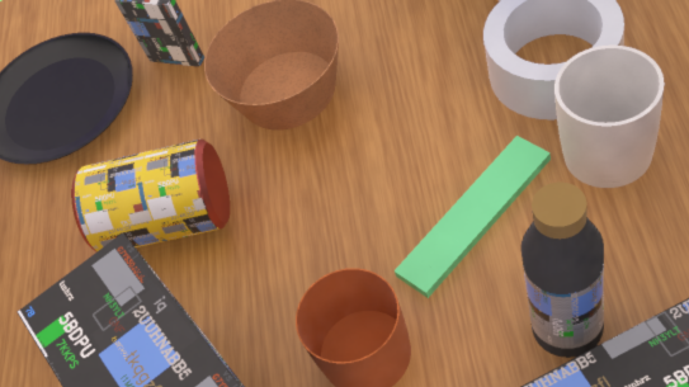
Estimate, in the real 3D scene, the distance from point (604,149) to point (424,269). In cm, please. 15.4
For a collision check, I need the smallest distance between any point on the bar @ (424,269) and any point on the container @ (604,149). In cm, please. 0.9
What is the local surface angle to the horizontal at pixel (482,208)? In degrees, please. 0
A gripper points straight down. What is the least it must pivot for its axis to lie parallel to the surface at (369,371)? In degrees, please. 2
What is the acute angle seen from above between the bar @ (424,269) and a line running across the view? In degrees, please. 47
